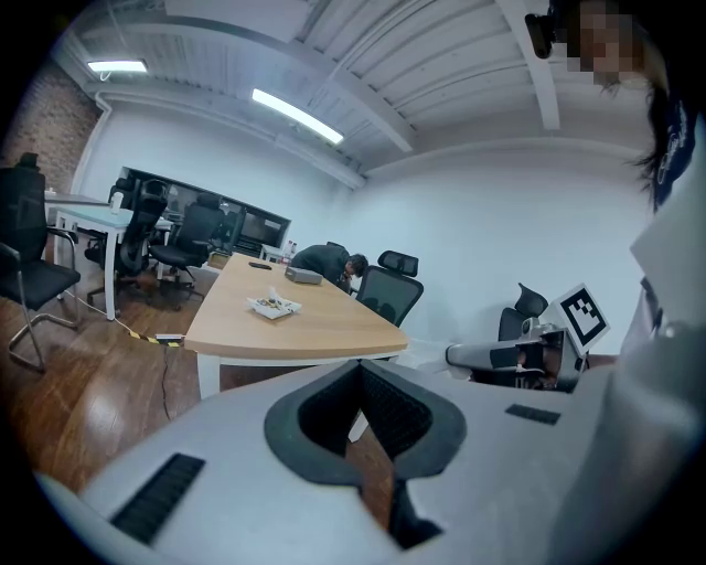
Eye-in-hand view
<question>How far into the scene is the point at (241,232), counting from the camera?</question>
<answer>2.9 m.</answer>
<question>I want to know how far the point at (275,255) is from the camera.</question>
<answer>2.2 m.</answer>
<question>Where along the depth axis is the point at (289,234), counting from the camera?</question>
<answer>3.1 m.</answer>
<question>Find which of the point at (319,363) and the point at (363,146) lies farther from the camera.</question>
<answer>The point at (363,146).</answer>
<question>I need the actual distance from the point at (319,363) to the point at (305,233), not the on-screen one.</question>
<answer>3.2 m.</answer>
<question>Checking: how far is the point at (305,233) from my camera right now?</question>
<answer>3.3 m.</answer>
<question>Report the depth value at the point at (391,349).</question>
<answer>0.6 m.</answer>
